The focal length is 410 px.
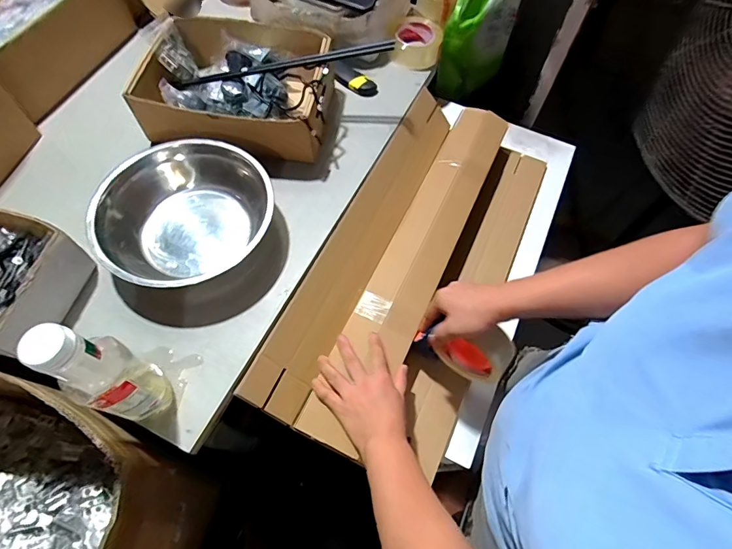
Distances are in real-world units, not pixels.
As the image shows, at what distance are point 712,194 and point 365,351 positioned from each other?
0.799 metres

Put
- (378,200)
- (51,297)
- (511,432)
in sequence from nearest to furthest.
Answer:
(511,432) → (51,297) → (378,200)

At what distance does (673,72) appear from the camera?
824mm

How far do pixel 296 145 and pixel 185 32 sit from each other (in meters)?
0.335

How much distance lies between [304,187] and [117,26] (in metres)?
0.589

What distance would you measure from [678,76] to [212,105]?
893 millimetres

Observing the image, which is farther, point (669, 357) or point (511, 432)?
point (511, 432)

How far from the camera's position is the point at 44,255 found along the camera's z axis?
534 mm

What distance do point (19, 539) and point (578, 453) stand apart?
834 millimetres

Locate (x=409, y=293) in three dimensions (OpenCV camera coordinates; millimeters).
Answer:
(67, 29, 633)

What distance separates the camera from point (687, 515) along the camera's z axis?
205mm

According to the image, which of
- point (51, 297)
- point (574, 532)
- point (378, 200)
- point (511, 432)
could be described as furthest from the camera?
point (378, 200)

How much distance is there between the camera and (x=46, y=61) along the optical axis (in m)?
0.830

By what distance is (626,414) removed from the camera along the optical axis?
0.260 metres

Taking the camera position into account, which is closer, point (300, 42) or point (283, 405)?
point (283, 405)

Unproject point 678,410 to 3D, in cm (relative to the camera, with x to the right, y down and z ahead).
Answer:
(17.7, 7.7, 23.5)

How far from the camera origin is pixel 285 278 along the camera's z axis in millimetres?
626

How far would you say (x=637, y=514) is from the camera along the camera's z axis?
0.222m

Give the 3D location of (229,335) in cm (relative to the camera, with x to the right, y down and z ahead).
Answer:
(-19.2, 8.6, 58.2)

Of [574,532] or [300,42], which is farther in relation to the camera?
[300,42]

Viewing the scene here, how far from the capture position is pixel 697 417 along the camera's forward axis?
0.739 ft

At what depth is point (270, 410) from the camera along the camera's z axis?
1.914 feet

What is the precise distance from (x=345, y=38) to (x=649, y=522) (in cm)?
87.8
